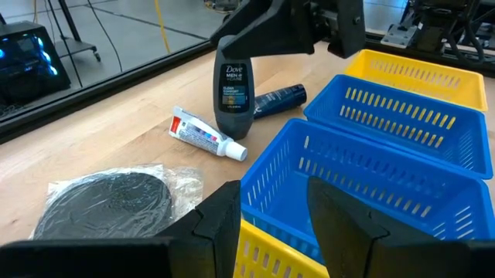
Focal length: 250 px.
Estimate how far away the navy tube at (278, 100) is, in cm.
34.1
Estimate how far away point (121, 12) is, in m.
4.139
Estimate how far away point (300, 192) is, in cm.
24.2
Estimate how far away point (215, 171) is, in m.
0.262
